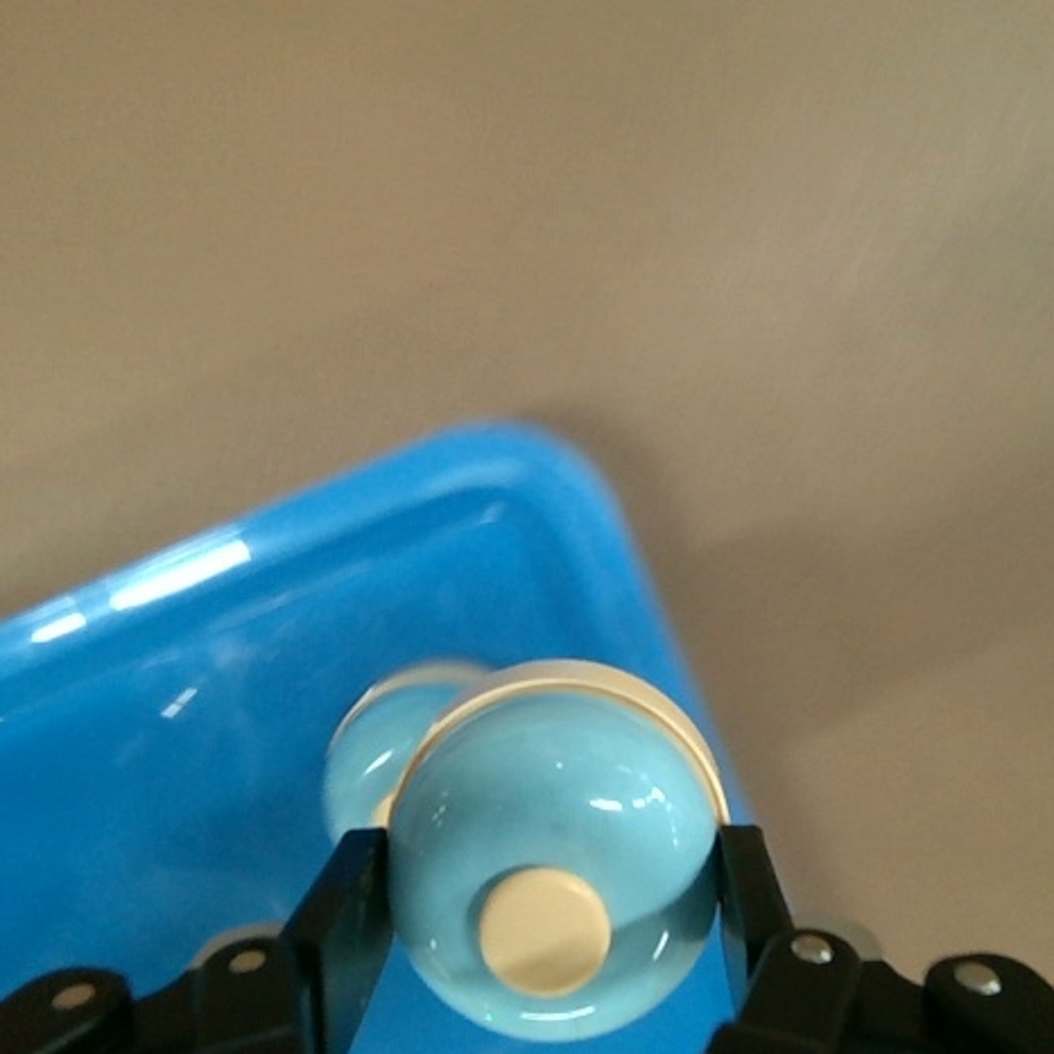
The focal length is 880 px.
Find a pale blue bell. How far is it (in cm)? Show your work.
Pixel: (541, 883)
Opposite edges: (558, 661), (558, 1039)
Size in pixels = 1039 - 661 = 378 px
Actual size: about 6.0 cm
Depth = focal length * actual size / size in pixels = 880 * 6.0 / 378 = 14.0 cm
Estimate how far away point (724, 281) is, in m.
0.25
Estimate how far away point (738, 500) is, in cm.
26.0
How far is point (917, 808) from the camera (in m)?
0.27
